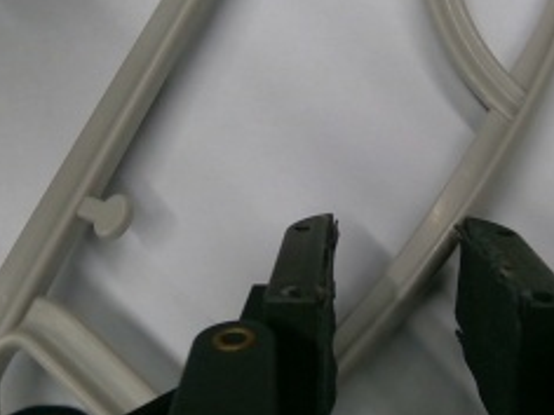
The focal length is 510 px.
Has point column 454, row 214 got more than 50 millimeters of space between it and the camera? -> Yep
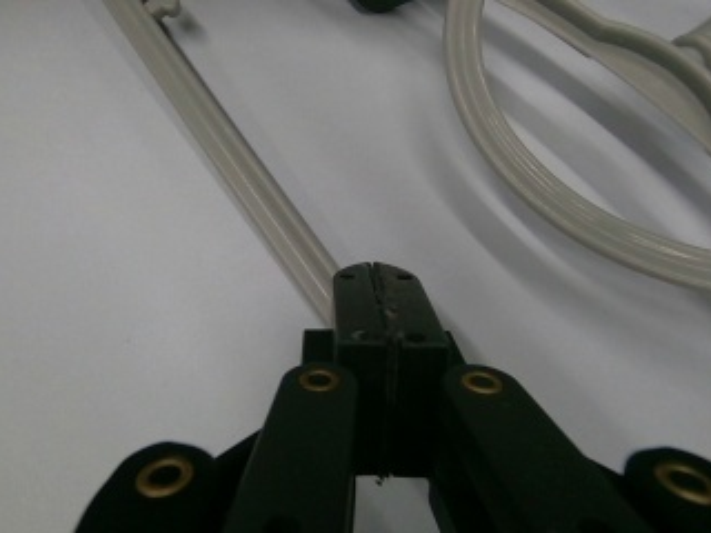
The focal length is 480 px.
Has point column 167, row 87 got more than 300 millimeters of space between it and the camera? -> Nope
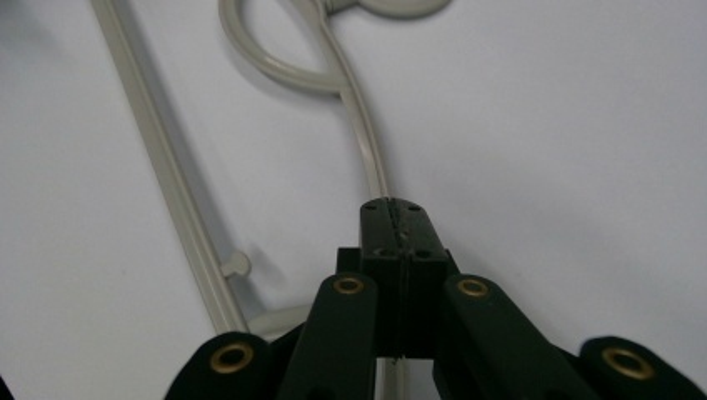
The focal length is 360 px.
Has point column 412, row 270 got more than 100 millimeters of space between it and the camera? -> Nope
